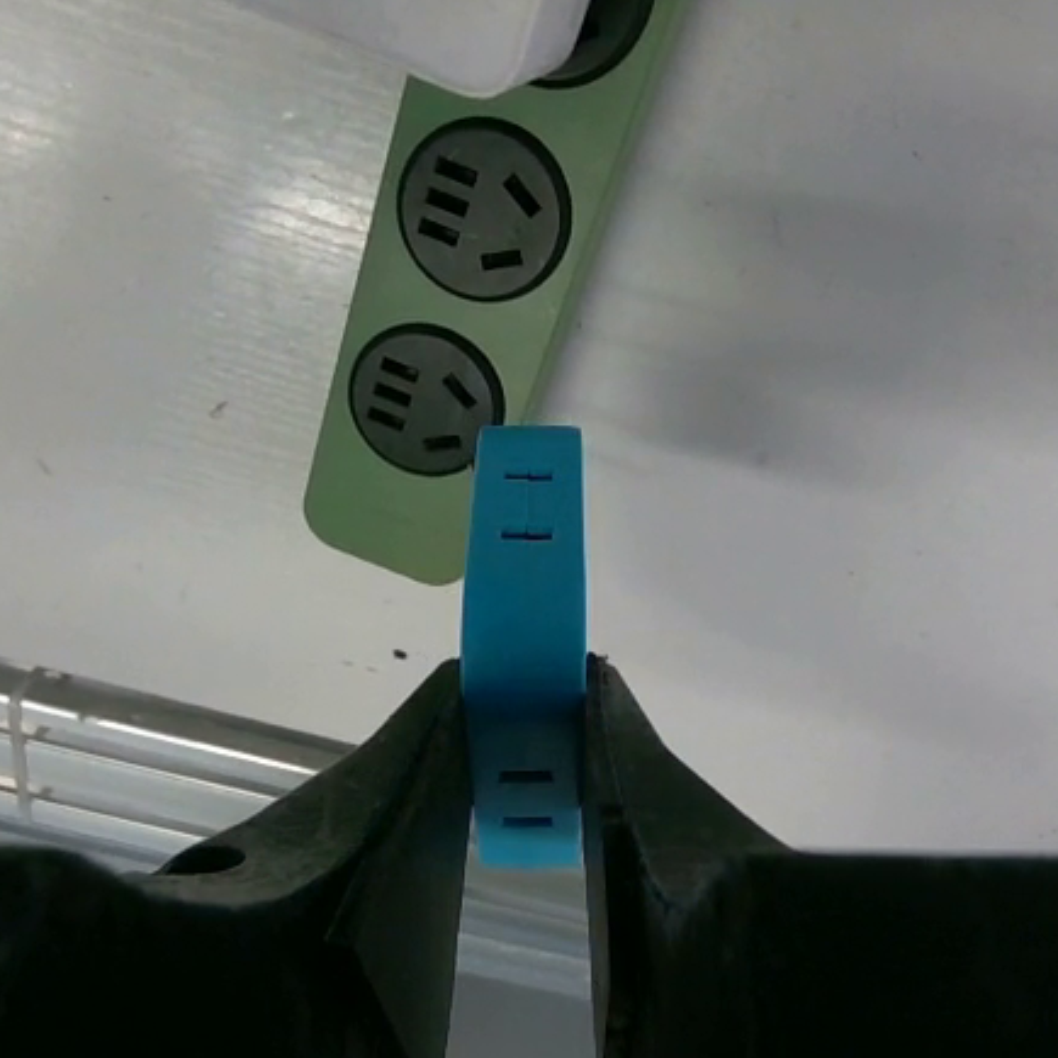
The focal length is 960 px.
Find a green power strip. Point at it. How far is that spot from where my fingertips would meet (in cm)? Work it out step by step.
Where the fingertips would meet: at (527, 685), depth ~ 14.9 cm
Green power strip: at (497, 193), depth ~ 19.6 cm
Forward = object depth - fingertip depth = 19.6 - 14.9 = 4.7 cm
Right of the fingertips ~ -0.8 cm
Down from the fingertips ~ -9.5 cm
Total distance = sqrt(forward**2 + right**2 + down**2) = sqrt(4.7**2 + (-0.8)**2 + (-9.5)**2) = 10.6 cm
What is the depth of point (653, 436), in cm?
25.3
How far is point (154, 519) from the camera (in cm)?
27.7
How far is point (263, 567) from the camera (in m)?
0.284
